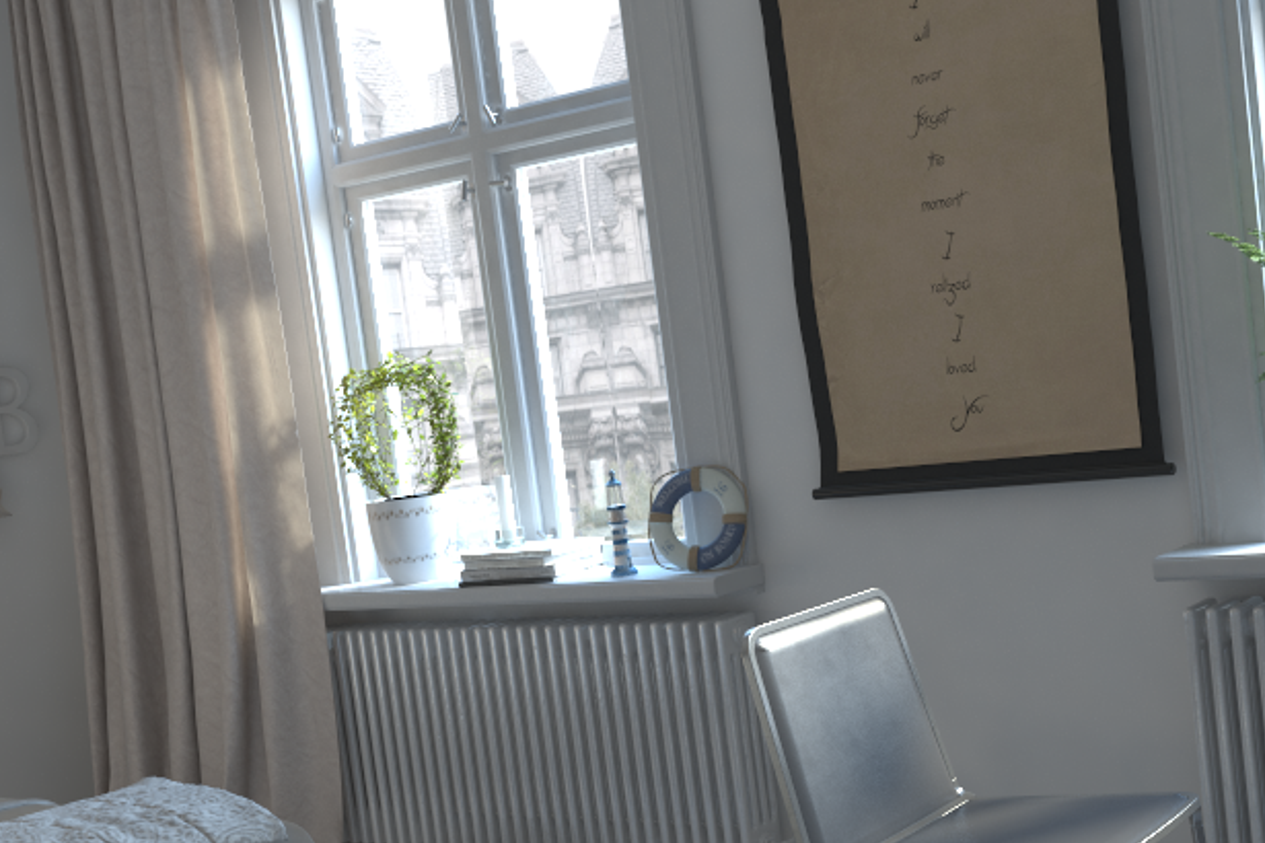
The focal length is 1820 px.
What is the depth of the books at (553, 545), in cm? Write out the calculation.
Edge pixels: (457, 552), (611, 550)
True size ~ 35.8 cm
Apparent size = sqrt((611 - 457)**2 + (552 - 550)**2) = 154 px
Distance = focal length * true size / apparent size = 1820 * 35.8 / 154 = 423.1 cm
